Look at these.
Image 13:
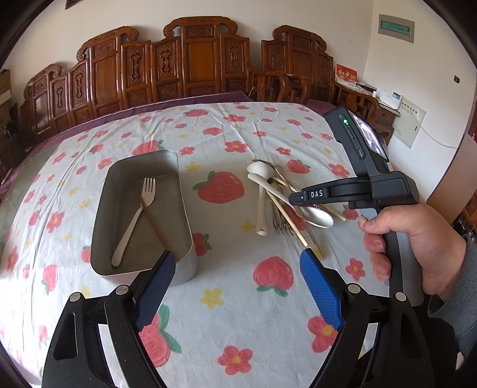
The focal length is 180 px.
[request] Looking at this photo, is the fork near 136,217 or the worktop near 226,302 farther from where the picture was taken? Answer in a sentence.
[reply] The fork sits farther back.
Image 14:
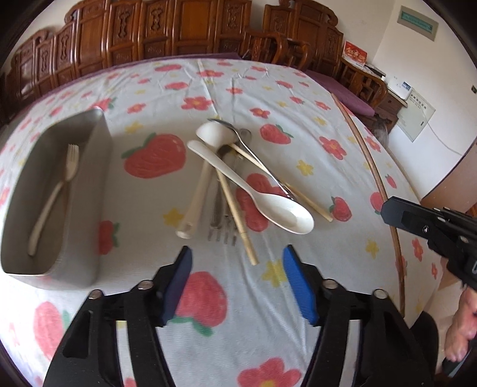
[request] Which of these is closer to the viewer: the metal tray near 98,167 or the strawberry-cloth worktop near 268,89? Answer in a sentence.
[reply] It looks like the metal tray is nearer.
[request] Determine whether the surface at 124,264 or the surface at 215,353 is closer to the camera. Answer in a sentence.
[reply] The surface at 215,353 is nearer.
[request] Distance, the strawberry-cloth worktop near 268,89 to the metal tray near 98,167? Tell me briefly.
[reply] 37.4 centimetres or so.
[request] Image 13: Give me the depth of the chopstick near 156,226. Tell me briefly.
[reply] Approximately 23.9 centimetres.
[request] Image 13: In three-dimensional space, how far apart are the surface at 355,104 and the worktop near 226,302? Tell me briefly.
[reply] Estimated: 156.3 centimetres.
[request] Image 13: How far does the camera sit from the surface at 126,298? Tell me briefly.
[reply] Roughly 6.4 centimetres.
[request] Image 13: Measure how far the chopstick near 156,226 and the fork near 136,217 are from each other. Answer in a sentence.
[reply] I'd say 3.8 centimetres.
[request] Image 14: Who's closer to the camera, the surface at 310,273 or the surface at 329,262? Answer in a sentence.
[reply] That would be the surface at 310,273.
